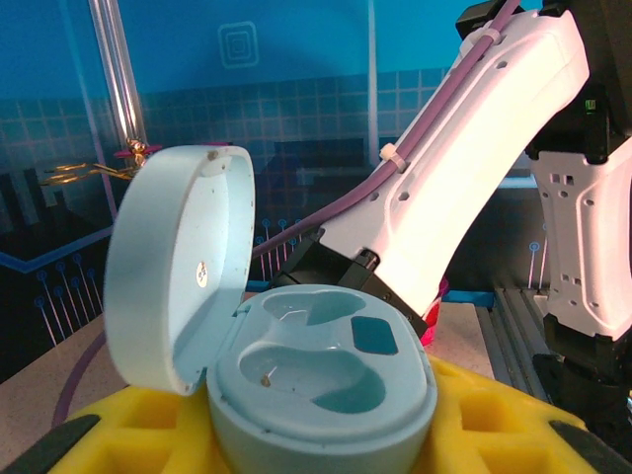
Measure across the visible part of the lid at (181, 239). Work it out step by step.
Physical span: about 3.8 cm
Edge pixels: (158, 389), (196, 146)
Span in the image = sqrt((196 - 158)^2 + (389 - 146)^2) = 246 px
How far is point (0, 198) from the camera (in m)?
0.571
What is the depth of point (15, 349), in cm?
59.2
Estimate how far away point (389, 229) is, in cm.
19.0
